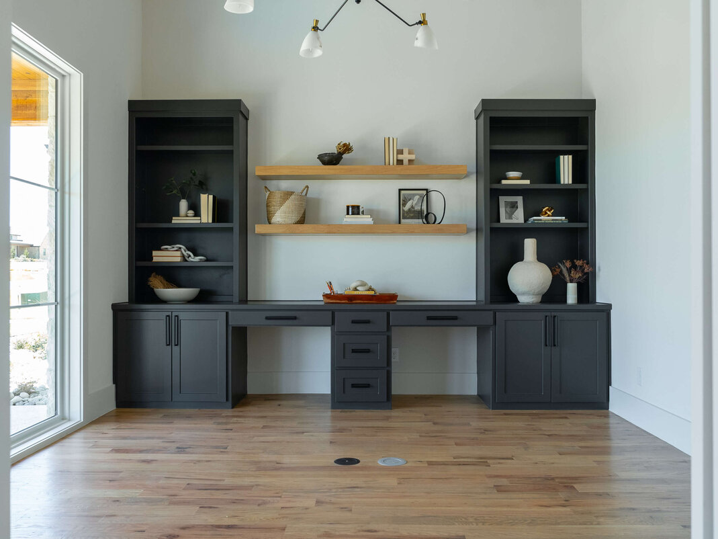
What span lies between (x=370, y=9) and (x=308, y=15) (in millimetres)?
541

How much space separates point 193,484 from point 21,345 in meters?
1.46

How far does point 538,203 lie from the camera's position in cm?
477

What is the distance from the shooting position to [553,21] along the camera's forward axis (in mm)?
4777

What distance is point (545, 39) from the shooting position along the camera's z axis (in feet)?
15.7

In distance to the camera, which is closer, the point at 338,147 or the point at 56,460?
the point at 56,460

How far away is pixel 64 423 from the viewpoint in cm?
362

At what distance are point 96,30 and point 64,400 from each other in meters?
2.65

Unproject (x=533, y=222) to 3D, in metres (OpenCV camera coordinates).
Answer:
(1.42, -0.39, 4.48)

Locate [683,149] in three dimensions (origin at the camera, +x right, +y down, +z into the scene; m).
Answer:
(1.90, -0.70, 3.23)

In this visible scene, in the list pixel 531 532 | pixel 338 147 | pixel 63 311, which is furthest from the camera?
pixel 338 147

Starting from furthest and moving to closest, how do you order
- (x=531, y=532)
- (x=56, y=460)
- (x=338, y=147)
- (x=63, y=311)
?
1. (x=338, y=147)
2. (x=63, y=311)
3. (x=56, y=460)
4. (x=531, y=532)

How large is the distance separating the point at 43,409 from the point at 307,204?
250 cm

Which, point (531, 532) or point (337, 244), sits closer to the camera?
point (531, 532)

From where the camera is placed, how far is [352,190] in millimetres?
4769

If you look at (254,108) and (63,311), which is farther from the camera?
(254,108)

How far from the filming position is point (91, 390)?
3.86 meters

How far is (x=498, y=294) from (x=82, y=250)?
326 centimetres

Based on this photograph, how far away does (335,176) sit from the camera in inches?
185

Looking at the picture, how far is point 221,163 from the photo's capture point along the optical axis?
4789 millimetres

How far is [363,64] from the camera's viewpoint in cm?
478

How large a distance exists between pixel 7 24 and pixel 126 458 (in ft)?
8.29

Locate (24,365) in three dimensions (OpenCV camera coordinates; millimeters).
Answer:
(-2004, 577, 3270)
